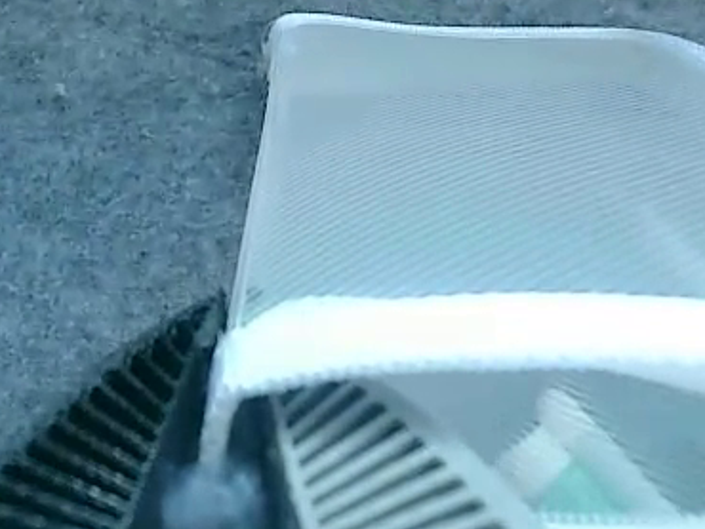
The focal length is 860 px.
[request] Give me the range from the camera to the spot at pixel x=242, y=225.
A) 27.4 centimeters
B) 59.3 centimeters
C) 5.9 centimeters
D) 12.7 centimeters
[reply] A) 27.4 centimeters
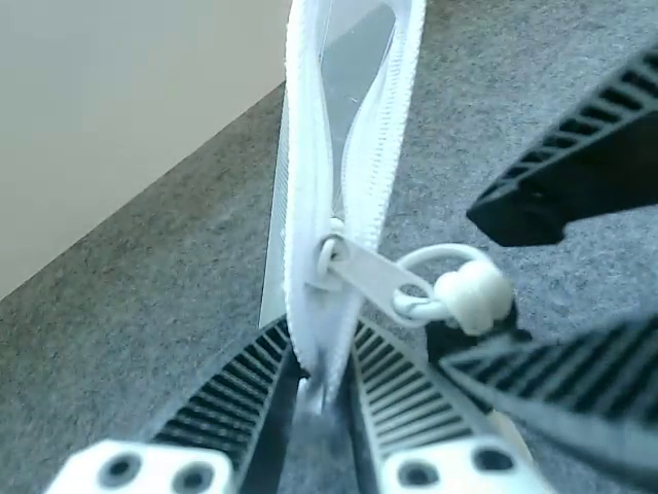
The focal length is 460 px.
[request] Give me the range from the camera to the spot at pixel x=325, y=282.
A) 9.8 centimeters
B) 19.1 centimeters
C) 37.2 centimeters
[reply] A) 9.8 centimeters
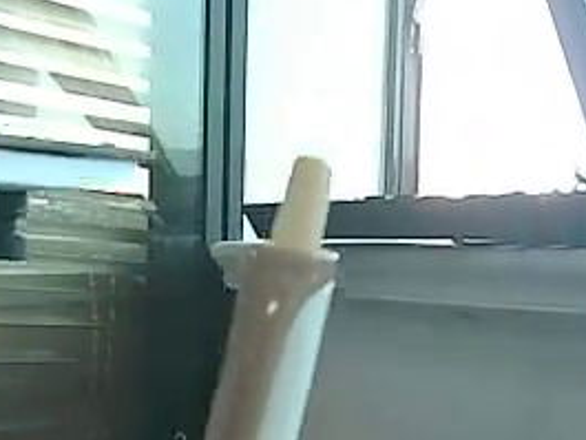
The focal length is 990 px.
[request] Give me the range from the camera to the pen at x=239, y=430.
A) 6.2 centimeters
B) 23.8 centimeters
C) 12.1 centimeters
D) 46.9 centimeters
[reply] C) 12.1 centimeters
